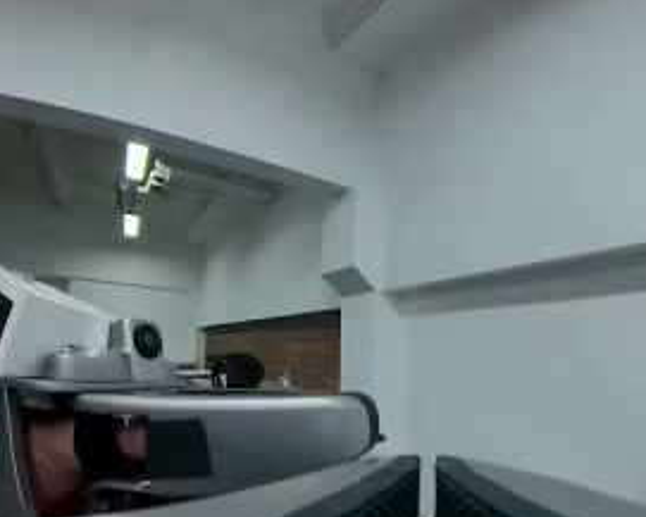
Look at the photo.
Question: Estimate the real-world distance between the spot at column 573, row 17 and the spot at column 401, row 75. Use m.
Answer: 1.32

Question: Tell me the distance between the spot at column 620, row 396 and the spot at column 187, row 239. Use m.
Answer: 6.86

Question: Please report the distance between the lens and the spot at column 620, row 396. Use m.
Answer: 1.02

